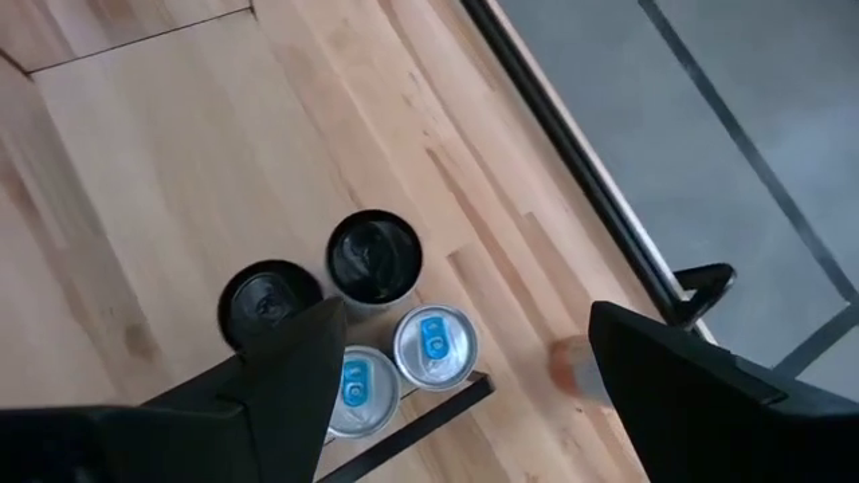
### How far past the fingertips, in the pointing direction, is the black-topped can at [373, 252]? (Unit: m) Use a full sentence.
Ignoring sideways offset, the black-topped can at [373, 252] is ahead of the fingertips along the tool axis by 0.133 m.

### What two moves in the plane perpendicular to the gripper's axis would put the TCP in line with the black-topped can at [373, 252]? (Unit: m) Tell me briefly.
Move 0.047 m to the left and 0.037 m down.

